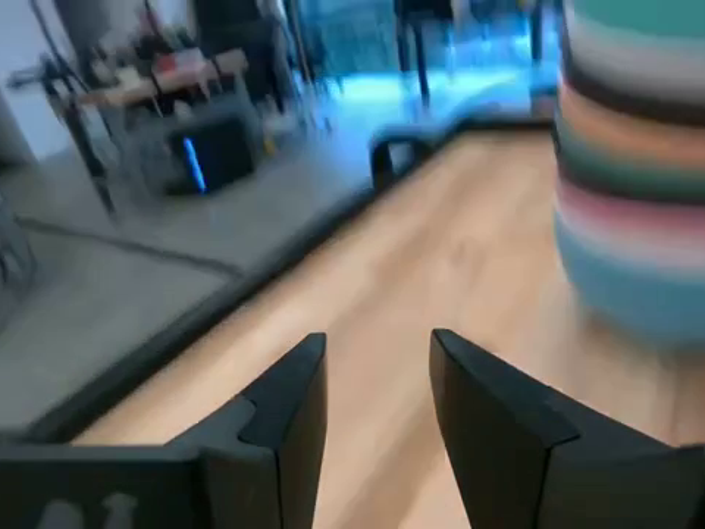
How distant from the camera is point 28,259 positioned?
2.647 metres

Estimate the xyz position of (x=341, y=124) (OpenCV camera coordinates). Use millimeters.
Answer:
(-111, -1339, 4559)

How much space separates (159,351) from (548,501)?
368mm

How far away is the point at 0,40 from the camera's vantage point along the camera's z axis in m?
3.544

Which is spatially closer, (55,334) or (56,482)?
(56,482)

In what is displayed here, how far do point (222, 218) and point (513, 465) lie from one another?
123.46 inches

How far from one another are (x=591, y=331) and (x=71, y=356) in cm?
220.5

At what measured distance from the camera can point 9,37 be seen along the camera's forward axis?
3.562 metres

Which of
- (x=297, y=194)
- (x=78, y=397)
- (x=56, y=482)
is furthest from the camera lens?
(x=297, y=194)

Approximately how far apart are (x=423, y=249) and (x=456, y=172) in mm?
198

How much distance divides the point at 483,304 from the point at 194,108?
3.707m

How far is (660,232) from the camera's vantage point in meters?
0.245

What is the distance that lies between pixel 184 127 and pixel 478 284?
3329mm

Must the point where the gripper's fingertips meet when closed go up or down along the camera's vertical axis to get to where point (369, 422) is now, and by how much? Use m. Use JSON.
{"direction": "down", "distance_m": 0.076}

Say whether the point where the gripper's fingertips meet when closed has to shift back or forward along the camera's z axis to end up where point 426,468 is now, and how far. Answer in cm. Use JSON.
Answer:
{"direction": "forward", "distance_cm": 14.5}

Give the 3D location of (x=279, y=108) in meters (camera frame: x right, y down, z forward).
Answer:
(-0.717, -1.531, 4.642)

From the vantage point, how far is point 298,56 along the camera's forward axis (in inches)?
181.81

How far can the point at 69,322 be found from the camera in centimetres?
225.9

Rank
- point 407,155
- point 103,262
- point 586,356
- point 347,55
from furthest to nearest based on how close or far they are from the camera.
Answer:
point 347,55, point 103,262, point 407,155, point 586,356

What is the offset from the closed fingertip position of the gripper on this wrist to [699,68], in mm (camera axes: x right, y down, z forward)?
(138, -101, 92)

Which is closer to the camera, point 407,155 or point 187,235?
point 407,155

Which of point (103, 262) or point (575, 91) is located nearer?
point (575, 91)

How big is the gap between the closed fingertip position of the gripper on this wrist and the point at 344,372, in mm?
229

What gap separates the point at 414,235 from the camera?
1.610 feet

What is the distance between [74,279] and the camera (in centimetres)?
266.6

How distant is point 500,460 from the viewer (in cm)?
7.2

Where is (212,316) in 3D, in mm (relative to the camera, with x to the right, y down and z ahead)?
(-123, 46, 412)
